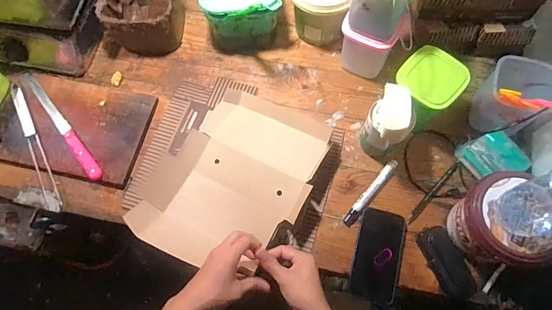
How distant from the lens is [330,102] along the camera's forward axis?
732 millimetres

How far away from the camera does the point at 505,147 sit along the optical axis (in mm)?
643

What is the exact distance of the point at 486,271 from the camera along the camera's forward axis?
589 millimetres

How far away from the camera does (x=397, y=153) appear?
2.237 feet

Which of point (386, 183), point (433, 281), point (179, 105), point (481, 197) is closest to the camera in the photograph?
point (481, 197)

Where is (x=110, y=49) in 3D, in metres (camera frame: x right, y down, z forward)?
(-0.366, -0.234, 0.802)

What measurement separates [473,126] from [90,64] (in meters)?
0.799

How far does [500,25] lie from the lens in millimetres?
688

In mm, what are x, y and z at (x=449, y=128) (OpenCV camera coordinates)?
(330, -51, 688)

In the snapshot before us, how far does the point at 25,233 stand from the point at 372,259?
720 millimetres

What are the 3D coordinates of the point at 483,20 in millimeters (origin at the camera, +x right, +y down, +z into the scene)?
(392, -254, 683)

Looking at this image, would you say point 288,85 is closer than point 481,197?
No

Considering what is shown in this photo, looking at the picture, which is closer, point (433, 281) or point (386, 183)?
point (433, 281)

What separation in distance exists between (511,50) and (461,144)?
0.245m

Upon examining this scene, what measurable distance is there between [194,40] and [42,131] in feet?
1.184

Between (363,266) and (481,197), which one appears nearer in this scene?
(481,197)

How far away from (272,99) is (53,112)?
17.57 inches

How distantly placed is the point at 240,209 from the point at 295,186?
0.350 ft

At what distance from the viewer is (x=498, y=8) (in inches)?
25.74

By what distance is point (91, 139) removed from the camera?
27.69 inches

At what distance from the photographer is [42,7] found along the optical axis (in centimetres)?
81.6

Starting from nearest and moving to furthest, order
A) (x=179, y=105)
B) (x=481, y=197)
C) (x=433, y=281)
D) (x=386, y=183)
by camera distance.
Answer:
(x=481, y=197)
(x=433, y=281)
(x=386, y=183)
(x=179, y=105)

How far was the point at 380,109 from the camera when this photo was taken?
0.602 metres
